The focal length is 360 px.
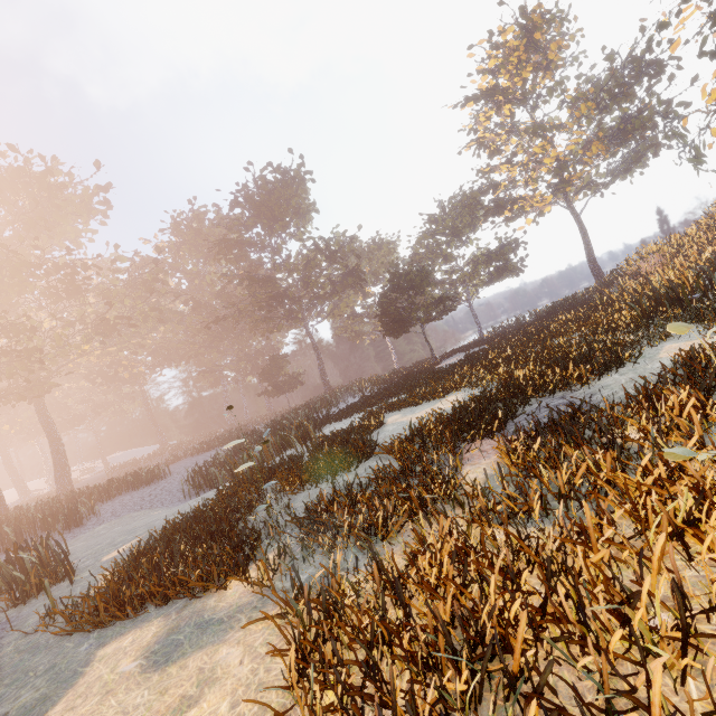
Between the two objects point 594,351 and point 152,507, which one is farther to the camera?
point 152,507

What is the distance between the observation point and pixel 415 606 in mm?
2879

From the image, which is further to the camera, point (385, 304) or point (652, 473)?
point (385, 304)

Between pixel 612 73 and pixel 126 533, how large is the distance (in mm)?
50850

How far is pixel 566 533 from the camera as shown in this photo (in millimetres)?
2879

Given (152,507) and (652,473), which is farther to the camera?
(152,507)

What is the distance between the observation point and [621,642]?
207cm

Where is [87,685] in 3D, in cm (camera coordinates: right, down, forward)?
(-294, 356, 390)

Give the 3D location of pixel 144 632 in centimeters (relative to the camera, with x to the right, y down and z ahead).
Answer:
(-273, 352, 459)

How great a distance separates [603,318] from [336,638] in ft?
50.9

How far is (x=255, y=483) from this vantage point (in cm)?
1022

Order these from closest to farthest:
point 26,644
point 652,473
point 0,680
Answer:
point 652,473 → point 0,680 → point 26,644

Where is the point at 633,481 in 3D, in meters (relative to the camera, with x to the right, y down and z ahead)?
(2.55, 1.14, 3.30)

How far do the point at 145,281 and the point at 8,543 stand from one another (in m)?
29.6

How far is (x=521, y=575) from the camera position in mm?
2689

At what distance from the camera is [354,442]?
31.7ft

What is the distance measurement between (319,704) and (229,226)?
138 feet

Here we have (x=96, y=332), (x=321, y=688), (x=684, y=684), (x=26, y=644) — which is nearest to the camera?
(x=684, y=684)

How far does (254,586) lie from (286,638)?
1752mm

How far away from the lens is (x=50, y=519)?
18.4m

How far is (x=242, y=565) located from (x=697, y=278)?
1513cm

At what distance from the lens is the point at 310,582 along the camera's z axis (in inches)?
170

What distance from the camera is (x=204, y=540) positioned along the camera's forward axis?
689 centimetres
